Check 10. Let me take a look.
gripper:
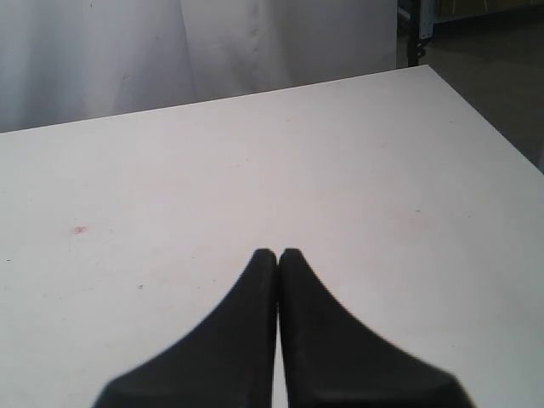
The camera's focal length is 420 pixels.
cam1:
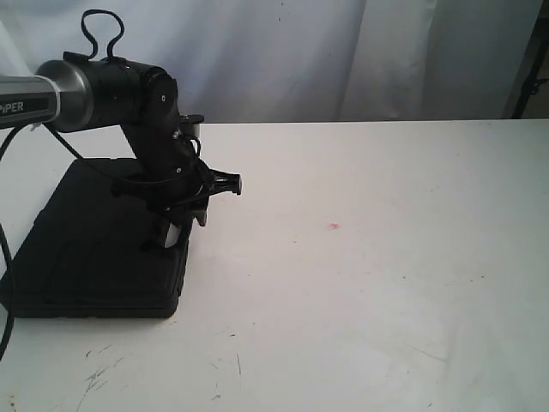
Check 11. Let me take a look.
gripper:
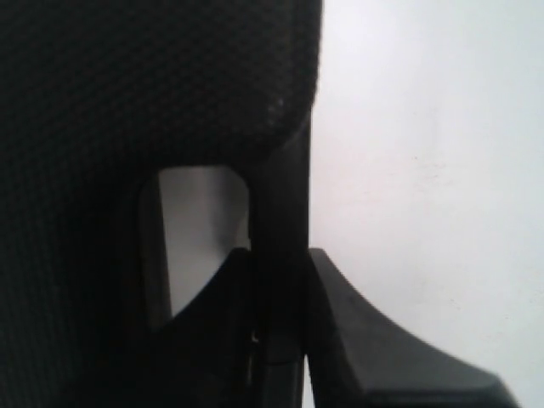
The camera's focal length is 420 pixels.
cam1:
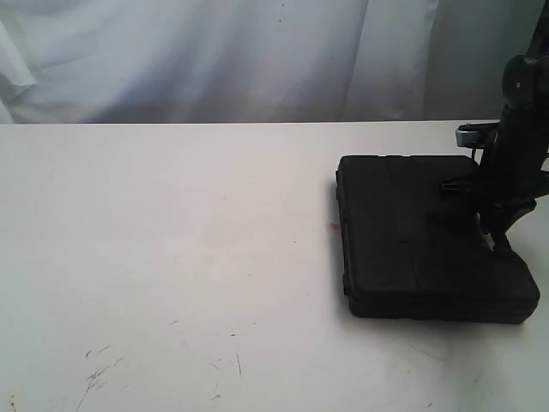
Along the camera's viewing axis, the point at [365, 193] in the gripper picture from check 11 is 13.9 cm out.
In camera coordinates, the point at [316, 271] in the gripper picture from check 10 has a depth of 35.1 cm.
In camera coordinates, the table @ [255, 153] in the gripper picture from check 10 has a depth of 52.5 cm.
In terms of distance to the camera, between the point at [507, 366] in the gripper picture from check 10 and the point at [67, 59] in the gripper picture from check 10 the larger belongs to the point at [67, 59] in the gripper picture from check 10.
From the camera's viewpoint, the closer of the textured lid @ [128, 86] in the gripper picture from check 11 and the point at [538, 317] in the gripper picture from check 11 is the textured lid @ [128, 86] in the gripper picture from check 11.
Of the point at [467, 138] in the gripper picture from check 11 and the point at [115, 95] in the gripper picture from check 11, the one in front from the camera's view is the point at [115, 95] in the gripper picture from check 11.
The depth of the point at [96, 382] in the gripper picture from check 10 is 29.6 cm.
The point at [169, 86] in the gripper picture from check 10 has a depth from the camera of 78.9 cm.
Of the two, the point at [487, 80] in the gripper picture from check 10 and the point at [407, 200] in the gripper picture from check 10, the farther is the point at [487, 80] in the gripper picture from check 10.
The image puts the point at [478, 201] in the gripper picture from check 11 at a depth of 14.5 cm.
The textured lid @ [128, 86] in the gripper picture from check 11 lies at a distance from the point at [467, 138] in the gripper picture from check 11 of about 10.9 cm.
